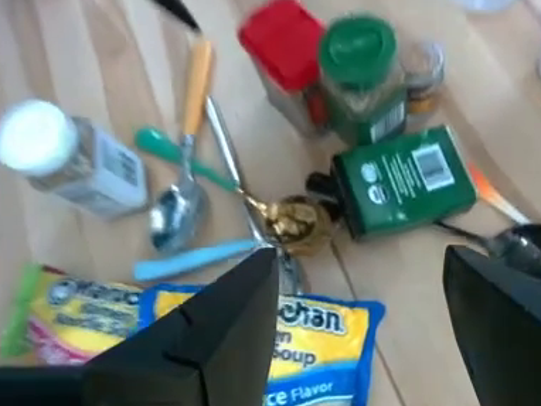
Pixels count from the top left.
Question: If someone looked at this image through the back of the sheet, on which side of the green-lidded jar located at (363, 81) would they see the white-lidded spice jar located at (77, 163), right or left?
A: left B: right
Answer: B

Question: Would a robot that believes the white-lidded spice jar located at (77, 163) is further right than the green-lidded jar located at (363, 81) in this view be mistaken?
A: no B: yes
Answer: B

